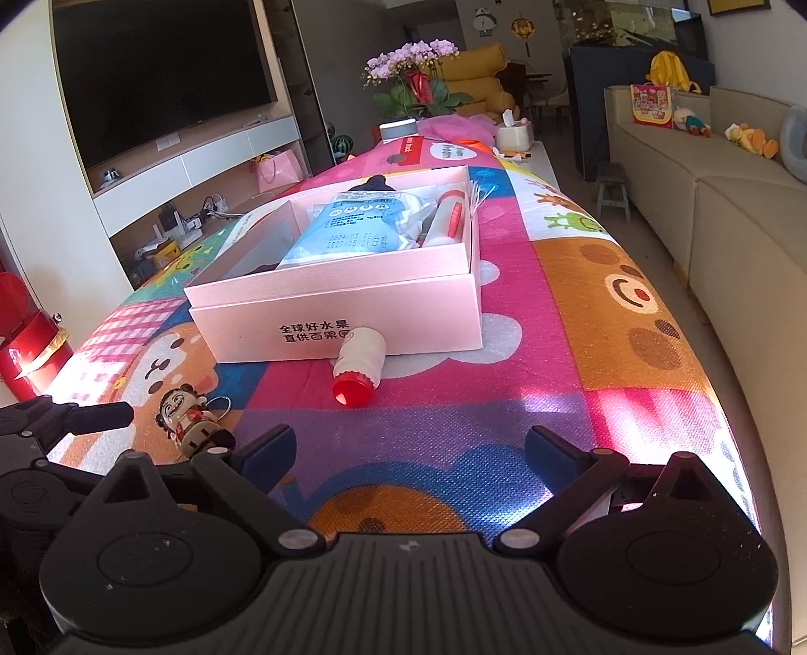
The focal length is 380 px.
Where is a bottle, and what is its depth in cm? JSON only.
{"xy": [357, 372], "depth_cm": 19.4}
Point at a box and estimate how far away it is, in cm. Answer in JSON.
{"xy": [418, 297], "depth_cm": 20.5}
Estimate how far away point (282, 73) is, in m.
2.154
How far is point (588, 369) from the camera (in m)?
0.188
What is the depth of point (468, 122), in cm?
88.3
